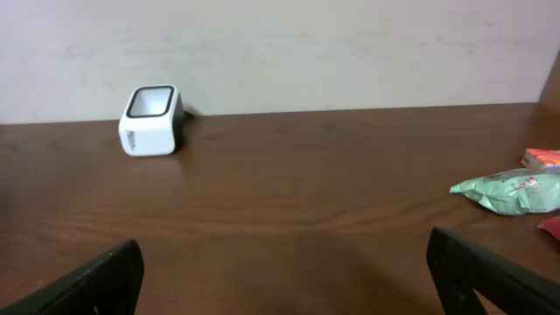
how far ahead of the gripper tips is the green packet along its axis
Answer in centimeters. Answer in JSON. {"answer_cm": 19.3}
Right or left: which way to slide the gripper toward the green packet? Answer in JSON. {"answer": "right"}
